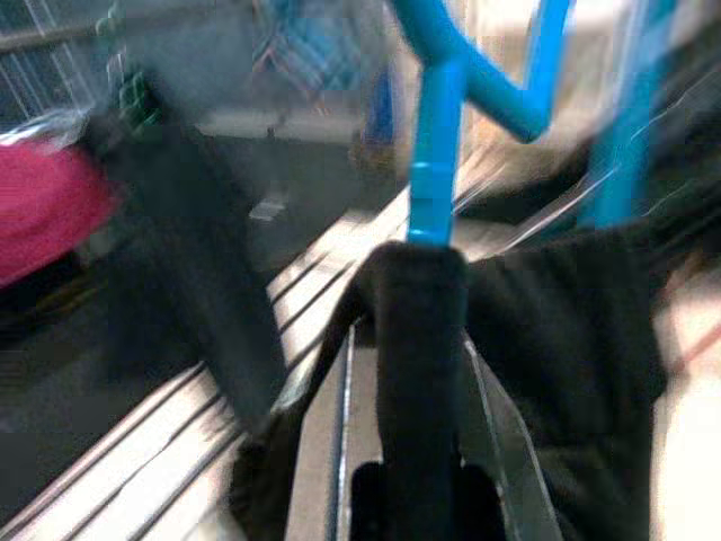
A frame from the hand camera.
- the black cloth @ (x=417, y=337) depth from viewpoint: 6.6 centimeters
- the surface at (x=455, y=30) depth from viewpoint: 8.2 centimeters
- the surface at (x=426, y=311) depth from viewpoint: 6.6 centimeters
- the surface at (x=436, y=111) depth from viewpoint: 8.2 centimeters
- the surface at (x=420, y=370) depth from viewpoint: 6.5 centimeters
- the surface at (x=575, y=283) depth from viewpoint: 12.8 centimeters
